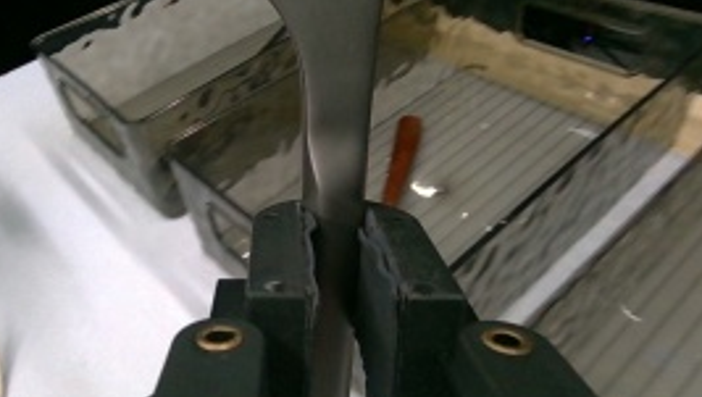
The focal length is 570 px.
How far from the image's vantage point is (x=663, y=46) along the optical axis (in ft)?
1.141

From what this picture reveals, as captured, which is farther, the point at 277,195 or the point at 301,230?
the point at 277,195

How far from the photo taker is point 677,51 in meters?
0.344

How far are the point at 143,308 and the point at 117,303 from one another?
0.66 inches

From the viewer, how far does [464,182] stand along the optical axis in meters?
0.355

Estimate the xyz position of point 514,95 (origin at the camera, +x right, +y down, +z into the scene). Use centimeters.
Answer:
(11.1, -7.1, 41.5)

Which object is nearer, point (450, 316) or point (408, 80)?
point (450, 316)

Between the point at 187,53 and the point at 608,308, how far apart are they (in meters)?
0.362

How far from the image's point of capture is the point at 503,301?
277 millimetres

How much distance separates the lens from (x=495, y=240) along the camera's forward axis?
0.745 ft

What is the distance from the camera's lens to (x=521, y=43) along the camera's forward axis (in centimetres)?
40.8

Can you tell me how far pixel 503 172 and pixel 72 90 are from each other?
0.276m

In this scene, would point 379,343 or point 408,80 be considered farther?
point 408,80

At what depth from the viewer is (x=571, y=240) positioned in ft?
1.004

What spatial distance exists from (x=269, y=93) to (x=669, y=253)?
0.721 ft

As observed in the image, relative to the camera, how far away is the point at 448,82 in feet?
1.419

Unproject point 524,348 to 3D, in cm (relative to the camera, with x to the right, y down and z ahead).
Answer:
(2.0, 1.8, 7.1)
